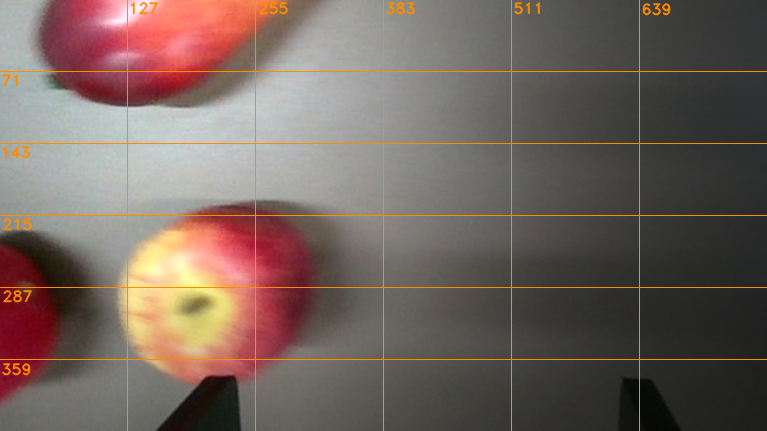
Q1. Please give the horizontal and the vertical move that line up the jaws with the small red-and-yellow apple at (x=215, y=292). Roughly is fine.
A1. left 9 centimetres, up 1 centimetre

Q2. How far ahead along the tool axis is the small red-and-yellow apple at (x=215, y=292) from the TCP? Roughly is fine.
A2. 8 centimetres

